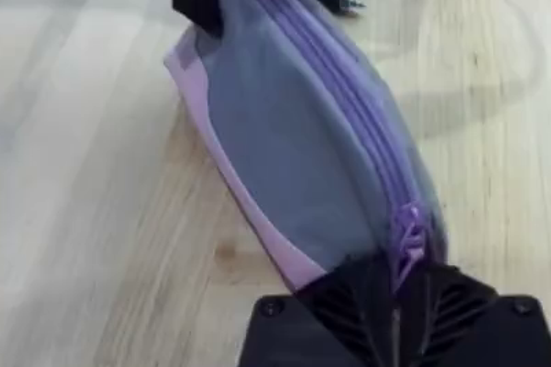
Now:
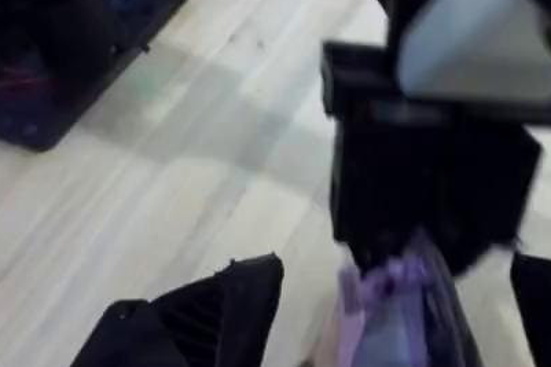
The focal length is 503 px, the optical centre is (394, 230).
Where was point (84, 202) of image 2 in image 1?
out of view
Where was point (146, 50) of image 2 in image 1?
out of view
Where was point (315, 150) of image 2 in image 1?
out of view
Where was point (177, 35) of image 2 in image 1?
out of view
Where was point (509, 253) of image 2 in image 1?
[346, 23]
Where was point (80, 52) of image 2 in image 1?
out of view
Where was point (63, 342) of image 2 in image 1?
out of view
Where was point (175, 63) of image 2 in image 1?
out of view
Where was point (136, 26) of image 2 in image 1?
out of view
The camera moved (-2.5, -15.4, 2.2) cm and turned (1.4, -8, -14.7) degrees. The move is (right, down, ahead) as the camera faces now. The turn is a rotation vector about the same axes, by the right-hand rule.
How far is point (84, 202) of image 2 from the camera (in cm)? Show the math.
Same point in image 1: out of view, so can't triangulate
Depth by eye ≈ 35.4 cm
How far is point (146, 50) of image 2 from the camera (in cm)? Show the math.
Same point in image 1: out of view, so can't triangulate
Depth by eye ≈ 42.9 cm
